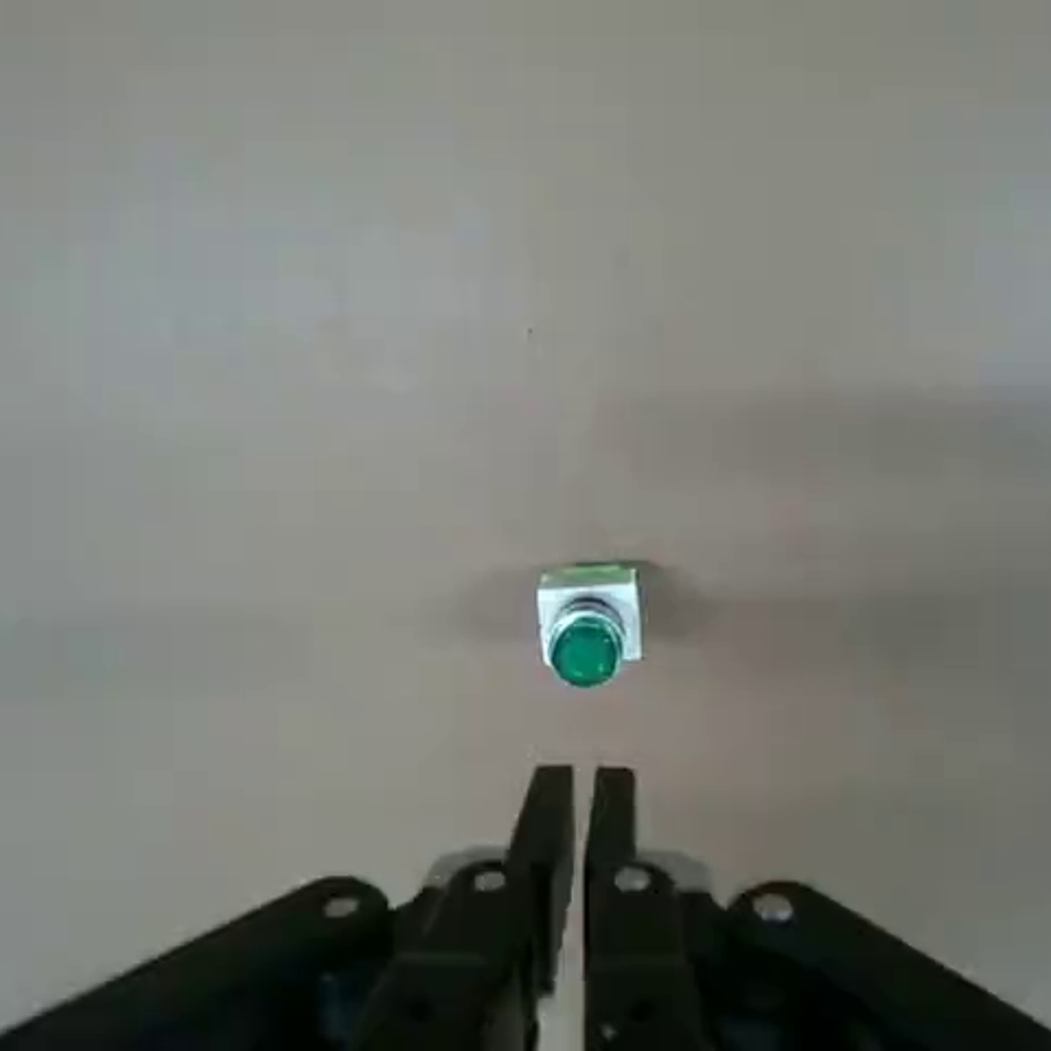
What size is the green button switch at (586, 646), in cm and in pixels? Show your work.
True size ≈ 2.9 cm
Edges: (586, 603), (586, 686)
Size in the image = 686 − 603 = 83 px
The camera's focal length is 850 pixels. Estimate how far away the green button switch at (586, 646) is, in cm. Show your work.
Depth = focal length × true size ÷ size in the image = 850 × 2.9 ÷ 83 = 29.7 cm
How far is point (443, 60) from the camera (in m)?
0.316
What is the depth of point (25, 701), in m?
0.363
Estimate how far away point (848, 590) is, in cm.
35.7
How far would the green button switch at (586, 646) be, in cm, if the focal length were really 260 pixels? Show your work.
Depth = focal length × true size ÷ size in the image = 260 × 2.9 ÷ 83 = 9.1 cm
